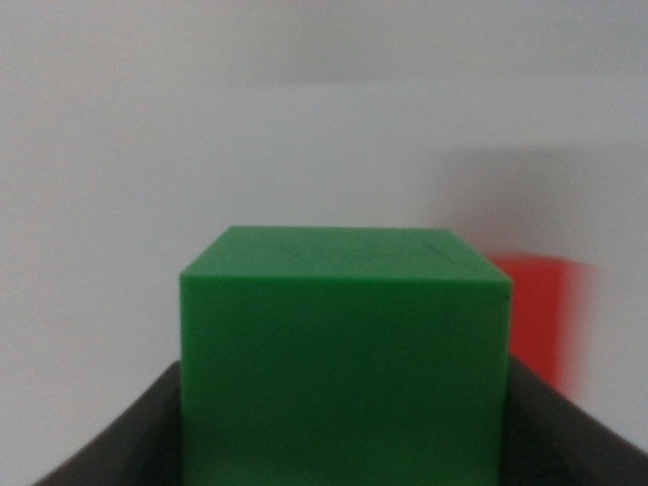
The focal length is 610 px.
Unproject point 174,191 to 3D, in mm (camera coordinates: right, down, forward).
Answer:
(-63, -22, 256)

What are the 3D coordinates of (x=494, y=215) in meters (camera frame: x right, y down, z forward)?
(0.074, -0.012, 0.267)

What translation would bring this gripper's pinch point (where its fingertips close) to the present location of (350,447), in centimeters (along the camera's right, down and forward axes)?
(0.1, 0.4, -1.5)

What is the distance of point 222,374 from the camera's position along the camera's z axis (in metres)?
0.102

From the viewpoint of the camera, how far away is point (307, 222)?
0.260 meters

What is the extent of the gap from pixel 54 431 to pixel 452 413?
210 millimetres

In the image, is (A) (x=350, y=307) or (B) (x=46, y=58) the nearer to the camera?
(A) (x=350, y=307)

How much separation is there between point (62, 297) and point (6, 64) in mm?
98

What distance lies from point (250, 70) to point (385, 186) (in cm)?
7.5

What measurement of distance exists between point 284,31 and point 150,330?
0.138m

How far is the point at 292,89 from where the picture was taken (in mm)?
259

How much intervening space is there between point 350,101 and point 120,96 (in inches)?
3.77

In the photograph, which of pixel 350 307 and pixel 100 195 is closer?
pixel 350 307

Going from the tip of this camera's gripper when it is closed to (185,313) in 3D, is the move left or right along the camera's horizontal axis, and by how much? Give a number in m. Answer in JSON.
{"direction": "left", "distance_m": 0.026}

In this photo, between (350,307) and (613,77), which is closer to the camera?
(350,307)

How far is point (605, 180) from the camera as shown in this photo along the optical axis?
270mm

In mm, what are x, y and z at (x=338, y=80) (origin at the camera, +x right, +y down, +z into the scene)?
(6, -69, 261)

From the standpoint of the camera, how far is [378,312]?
0.103 meters

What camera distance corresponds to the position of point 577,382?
0.271 meters

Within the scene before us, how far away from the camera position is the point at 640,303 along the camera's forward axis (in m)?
0.272

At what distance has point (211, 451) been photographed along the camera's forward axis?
102 millimetres

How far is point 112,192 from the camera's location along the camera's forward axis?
0.835ft

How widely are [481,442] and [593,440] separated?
0.023 m

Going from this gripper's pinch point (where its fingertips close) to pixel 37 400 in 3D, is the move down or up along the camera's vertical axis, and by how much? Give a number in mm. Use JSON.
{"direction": "down", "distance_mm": 35}

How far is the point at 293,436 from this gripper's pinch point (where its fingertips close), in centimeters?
1.8
